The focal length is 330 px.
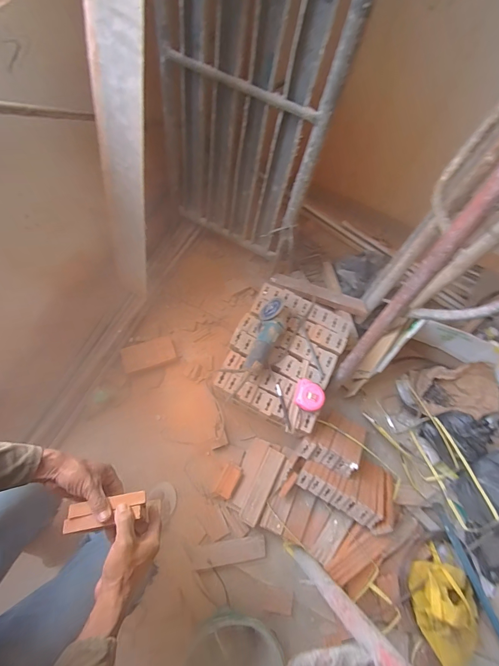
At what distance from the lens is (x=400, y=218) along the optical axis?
1577 millimetres

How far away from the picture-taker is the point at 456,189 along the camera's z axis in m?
0.896

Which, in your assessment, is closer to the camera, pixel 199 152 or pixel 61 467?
pixel 61 467

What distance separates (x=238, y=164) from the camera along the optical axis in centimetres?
109.7

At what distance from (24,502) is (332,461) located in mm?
806

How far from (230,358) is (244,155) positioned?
0.653m

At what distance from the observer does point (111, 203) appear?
3.036 ft

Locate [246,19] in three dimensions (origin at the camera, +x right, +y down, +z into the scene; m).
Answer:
(-0.008, -0.731, 0.766)

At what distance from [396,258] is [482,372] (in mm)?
560

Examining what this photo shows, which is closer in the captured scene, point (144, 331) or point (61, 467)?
point (61, 467)

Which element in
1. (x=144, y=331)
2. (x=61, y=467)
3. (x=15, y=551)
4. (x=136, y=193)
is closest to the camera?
(x=61, y=467)

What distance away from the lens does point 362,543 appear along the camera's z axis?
1.001m

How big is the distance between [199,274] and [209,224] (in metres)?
0.210

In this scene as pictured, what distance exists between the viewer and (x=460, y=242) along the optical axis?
2.039ft

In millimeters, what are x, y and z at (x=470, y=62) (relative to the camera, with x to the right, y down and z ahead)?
(689, -846, 1024)

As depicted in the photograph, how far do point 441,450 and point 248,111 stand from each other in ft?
4.271

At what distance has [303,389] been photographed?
3.284 feet

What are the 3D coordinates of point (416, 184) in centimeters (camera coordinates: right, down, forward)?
(73.4, -65.4, 144.1)

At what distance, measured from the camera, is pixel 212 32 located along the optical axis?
2.636 ft

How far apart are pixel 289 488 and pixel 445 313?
0.684 m

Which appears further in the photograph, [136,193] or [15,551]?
[136,193]

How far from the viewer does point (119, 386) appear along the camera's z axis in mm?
1174

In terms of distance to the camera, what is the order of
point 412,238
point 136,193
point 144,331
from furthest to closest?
point 144,331 > point 412,238 > point 136,193
